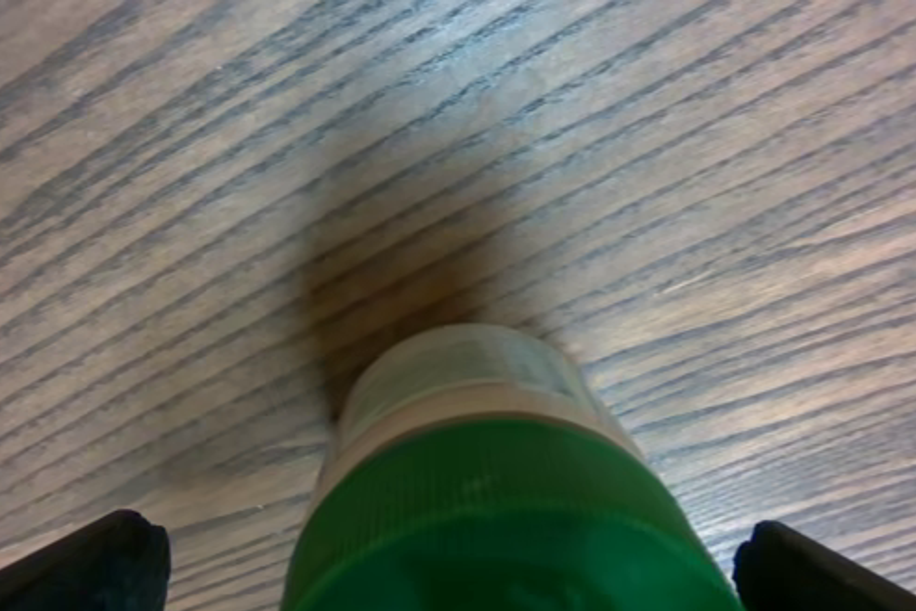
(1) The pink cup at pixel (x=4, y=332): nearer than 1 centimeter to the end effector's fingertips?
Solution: Not visible
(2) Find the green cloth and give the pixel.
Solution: Not in the image
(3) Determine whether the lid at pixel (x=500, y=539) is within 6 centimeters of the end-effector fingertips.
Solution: Yes
